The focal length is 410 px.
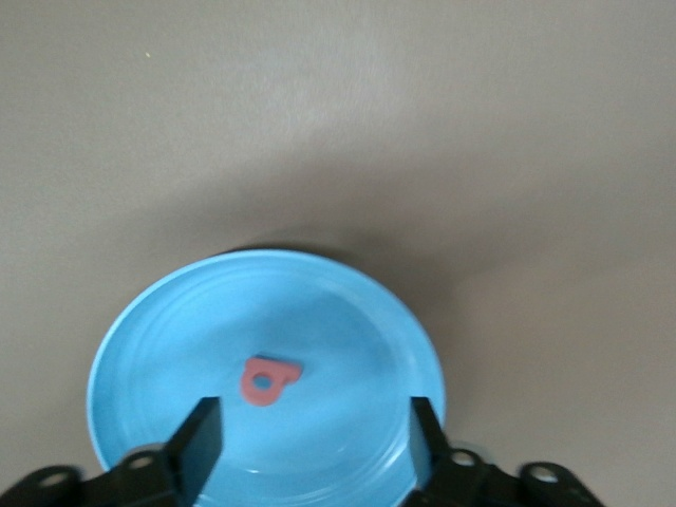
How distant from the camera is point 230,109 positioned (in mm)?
210

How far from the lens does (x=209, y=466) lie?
0.14m

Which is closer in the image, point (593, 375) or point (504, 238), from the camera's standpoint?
point (504, 238)

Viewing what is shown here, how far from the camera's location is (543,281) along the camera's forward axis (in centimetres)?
24.6

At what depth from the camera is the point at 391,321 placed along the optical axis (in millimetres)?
229

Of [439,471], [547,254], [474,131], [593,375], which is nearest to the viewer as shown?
[439,471]

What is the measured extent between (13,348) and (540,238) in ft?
1.02

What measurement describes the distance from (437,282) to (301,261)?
3.27 inches

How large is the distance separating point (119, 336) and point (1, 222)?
8.9 cm

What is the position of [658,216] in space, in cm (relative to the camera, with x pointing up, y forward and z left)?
(2.5, 24.0, -18.8)

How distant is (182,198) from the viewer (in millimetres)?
219

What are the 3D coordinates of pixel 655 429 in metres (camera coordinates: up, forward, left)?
(-0.118, 0.280, -0.216)

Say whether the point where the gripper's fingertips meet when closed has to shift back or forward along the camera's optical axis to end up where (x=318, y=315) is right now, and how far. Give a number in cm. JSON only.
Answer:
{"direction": "forward", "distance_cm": 7.0}

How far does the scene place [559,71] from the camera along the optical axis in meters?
0.22

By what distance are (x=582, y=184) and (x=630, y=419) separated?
16.9 centimetres

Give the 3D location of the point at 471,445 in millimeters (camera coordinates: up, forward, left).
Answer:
(-124, 270, -87)

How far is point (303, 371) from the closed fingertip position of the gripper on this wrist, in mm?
80

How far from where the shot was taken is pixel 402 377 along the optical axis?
0.24 metres

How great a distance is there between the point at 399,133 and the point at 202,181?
108 mm

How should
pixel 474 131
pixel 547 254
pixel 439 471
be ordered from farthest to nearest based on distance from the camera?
pixel 547 254, pixel 474 131, pixel 439 471

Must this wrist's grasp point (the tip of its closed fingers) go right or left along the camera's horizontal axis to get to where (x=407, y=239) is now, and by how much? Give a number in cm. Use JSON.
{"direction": "right", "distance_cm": 4.8}

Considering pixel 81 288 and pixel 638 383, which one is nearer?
pixel 81 288

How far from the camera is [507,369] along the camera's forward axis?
0.852 ft

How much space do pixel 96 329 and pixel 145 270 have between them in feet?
0.15

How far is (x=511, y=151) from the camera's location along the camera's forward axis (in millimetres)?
225

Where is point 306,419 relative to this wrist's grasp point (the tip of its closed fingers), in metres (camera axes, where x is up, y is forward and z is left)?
(-0.037, 0.087, 0.011)

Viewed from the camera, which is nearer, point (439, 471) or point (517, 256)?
point (439, 471)
